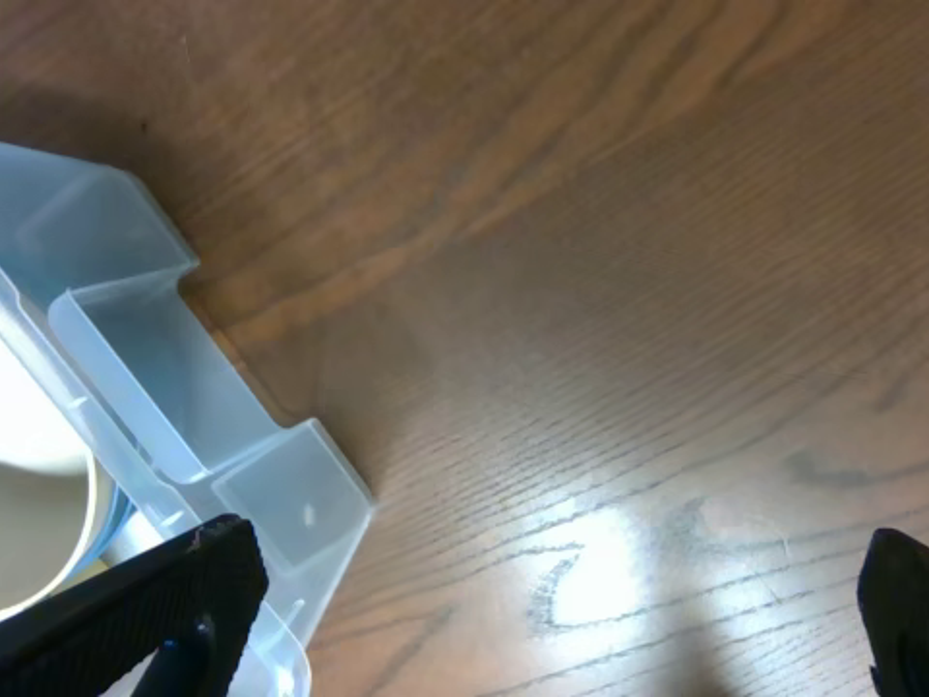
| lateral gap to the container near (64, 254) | 20.7 cm to the left |
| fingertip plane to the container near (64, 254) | 18.2 cm |
